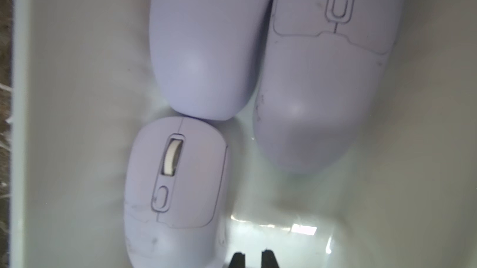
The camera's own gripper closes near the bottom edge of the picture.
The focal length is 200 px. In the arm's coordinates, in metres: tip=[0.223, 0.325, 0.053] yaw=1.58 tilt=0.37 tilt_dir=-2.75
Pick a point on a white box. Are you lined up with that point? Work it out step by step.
White box: pixel (64, 96)
Where the gripper would land: (262, 221)
Error right in the picture: about -0.077 m
Error up in the picture: about 0.071 m
Picture right, in the arm's axes = (cos(yaw), sin(yaw)) = (cos(1.58), sin(1.58)) = (-0.009, 1.000)
Picture up, in the arm's axes = (-sin(yaw), cos(yaw)) = (-1.000, -0.009)
Move = error right * picture right + error up * picture up = -0.077 * (-0.009, 1.000) + 0.071 * (-1.000, -0.009) = (-0.070, -0.078) m
Goal = tip + move = (0.223, 0.325) + (-0.070, -0.078) = (0.153, 0.247) m
Distance to move = sqrt((-0.070)^2 + (-0.078)^2) = 0.105 m
Lined up (within 0.02 m)? 0.105 >= 0.02, so no
